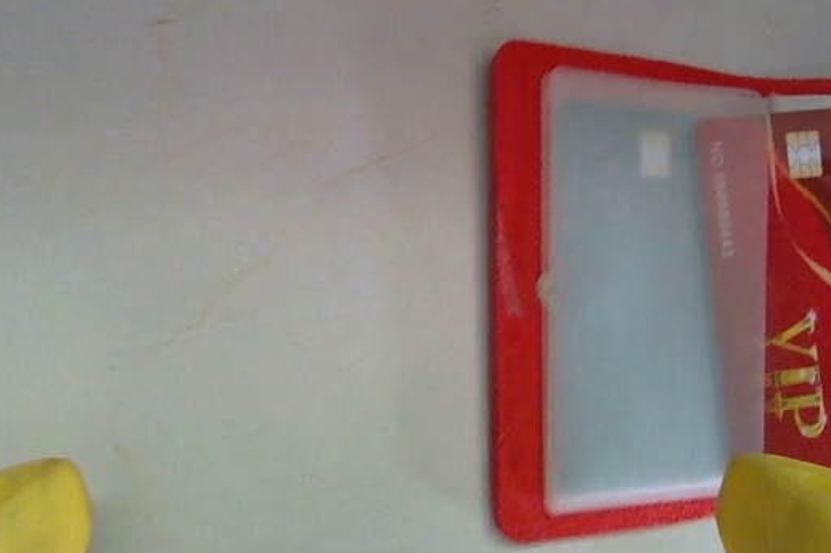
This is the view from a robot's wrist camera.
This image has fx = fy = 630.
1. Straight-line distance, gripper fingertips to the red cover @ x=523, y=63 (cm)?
9.5 centimetres
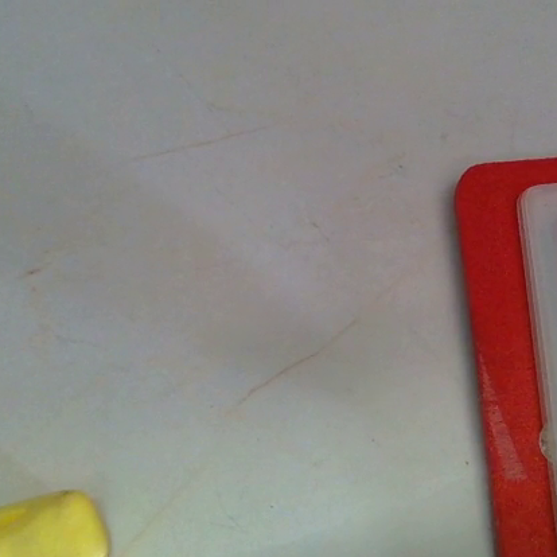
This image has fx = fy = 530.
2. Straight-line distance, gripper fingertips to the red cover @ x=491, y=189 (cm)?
6.8 centimetres
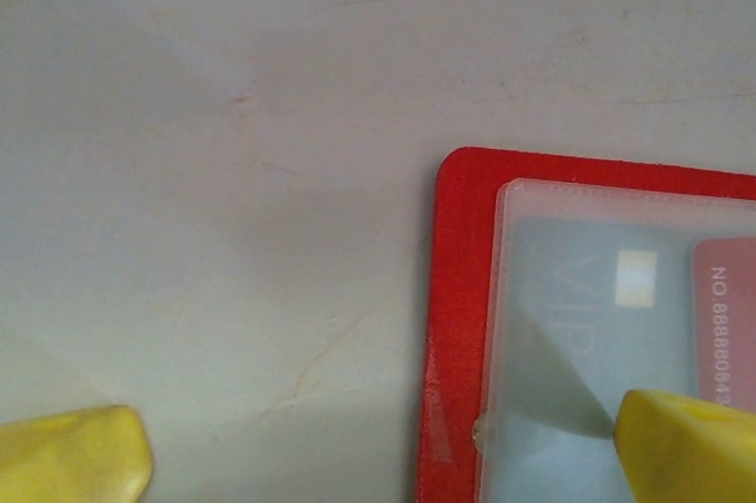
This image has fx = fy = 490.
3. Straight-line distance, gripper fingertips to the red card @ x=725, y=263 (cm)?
8.2 centimetres
